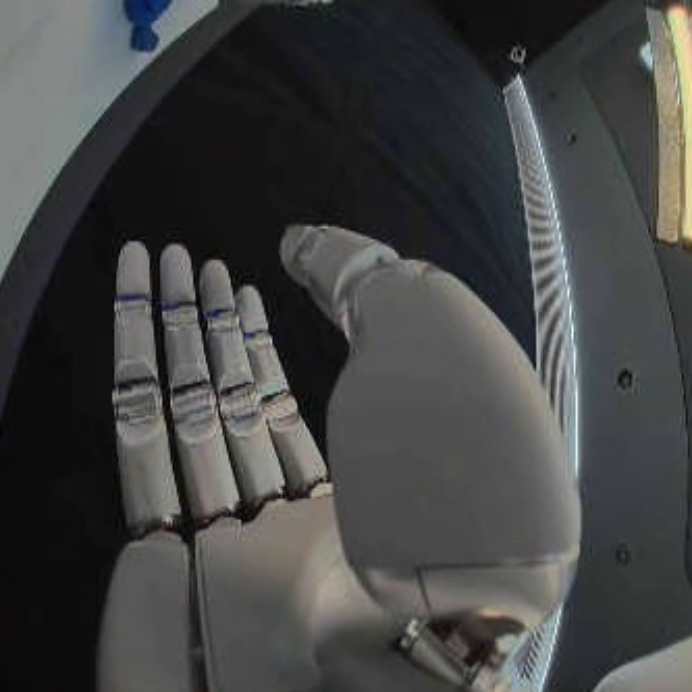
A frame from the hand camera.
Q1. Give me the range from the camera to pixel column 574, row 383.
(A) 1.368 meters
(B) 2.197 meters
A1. A

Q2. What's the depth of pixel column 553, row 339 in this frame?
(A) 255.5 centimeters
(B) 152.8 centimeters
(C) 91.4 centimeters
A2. B

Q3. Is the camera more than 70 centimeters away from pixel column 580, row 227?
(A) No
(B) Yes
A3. B

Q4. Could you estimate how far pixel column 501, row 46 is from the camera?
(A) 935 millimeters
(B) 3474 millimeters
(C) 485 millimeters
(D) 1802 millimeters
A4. D

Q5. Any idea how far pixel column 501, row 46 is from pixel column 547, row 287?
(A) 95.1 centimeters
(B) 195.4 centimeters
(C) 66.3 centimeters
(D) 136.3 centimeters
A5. B

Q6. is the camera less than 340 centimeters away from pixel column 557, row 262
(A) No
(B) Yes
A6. B

